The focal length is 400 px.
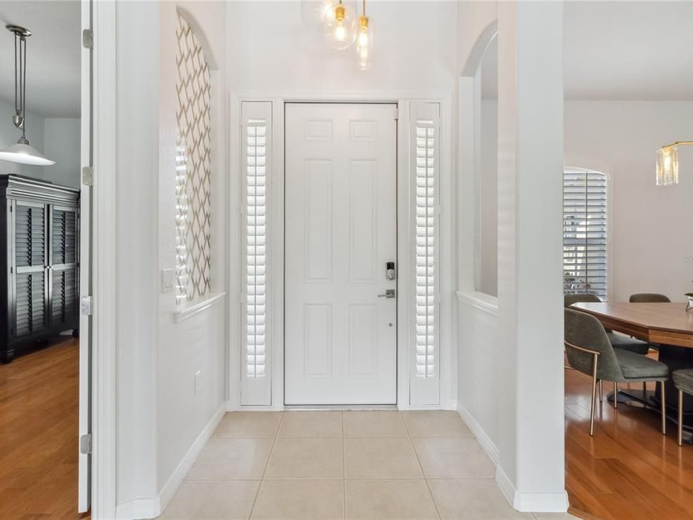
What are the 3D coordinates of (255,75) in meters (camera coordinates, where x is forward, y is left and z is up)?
(3.02, 0.69, 1.39)

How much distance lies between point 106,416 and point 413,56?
10.0 ft

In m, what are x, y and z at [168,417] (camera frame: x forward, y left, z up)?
(1.98, 0.89, -0.79)

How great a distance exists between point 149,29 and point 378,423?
2695 millimetres

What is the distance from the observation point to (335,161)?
3.08m

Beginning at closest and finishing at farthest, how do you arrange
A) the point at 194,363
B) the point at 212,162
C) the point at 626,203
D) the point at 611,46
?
the point at 194,363 → the point at 212,162 → the point at 611,46 → the point at 626,203

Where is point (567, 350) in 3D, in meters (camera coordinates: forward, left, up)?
(3.04, -1.66, -0.68)

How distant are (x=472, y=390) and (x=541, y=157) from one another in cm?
164

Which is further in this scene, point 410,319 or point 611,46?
point 611,46

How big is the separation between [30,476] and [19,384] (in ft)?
6.32

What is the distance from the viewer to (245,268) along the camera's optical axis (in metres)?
3.00

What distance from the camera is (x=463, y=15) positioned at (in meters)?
2.96

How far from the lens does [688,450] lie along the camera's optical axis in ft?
8.37

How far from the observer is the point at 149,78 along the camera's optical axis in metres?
1.82

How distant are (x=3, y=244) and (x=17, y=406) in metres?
1.97

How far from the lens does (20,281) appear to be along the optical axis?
4357 mm

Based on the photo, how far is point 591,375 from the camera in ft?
9.33

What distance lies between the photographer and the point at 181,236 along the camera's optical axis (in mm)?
2259

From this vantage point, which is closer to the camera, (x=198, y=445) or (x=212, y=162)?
(x=198, y=445)

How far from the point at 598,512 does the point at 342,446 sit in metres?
1.35

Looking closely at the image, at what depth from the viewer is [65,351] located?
188 inches

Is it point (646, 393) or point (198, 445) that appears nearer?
point (198, 445)

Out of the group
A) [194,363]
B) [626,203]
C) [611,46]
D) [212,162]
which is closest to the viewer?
[194,363]
